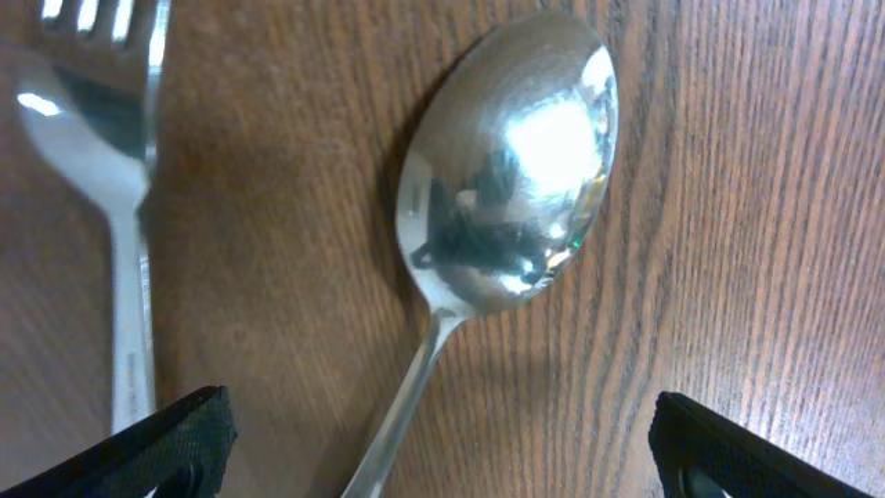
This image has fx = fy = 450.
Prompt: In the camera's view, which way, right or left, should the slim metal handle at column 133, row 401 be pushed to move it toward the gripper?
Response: Right.

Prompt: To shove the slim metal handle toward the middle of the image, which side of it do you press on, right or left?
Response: Left.

